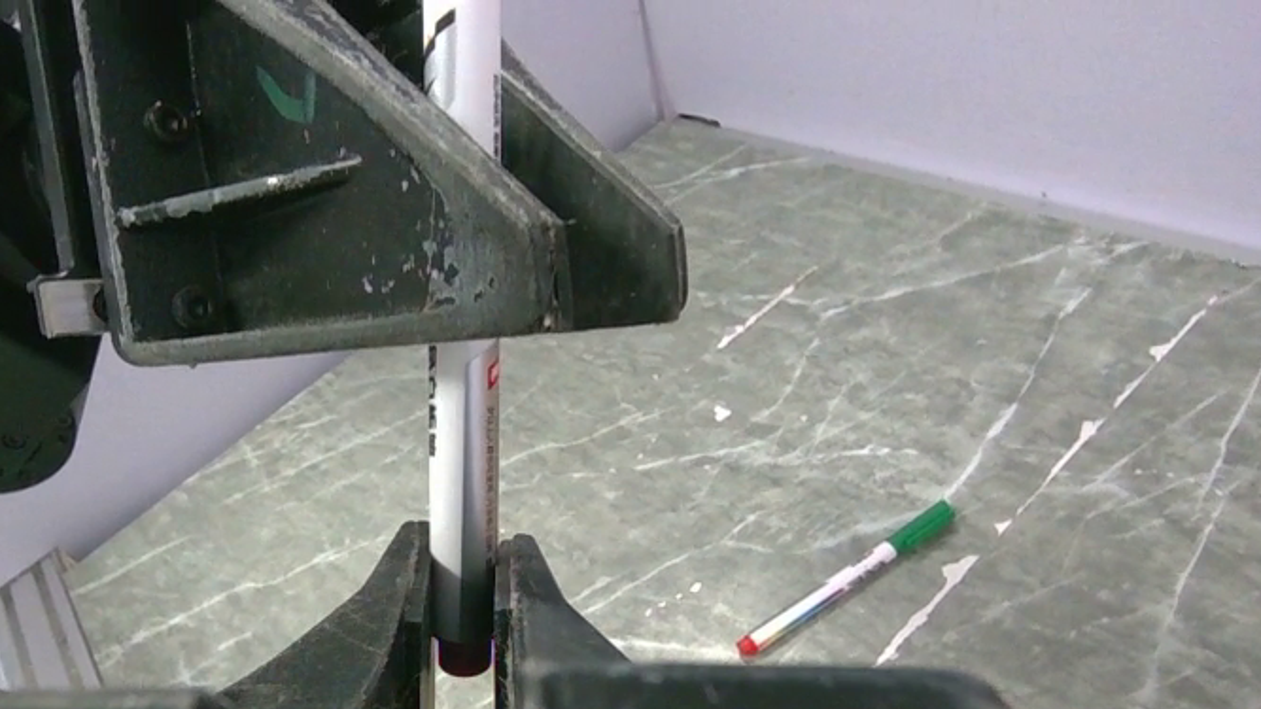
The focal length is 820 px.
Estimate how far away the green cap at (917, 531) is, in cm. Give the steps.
True span ≈ 3.9 cm
Edges: (893, 547), (952, 509)
Apparent span = √((952 - 893)² + (547 - 509)²) = 70 px
Depth = focal length × true span / apparent span = 820 × 3.9 / 70 = 45.7 cm
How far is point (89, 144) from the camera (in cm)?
13.1
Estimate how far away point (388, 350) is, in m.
0.731
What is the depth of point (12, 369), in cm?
22.0
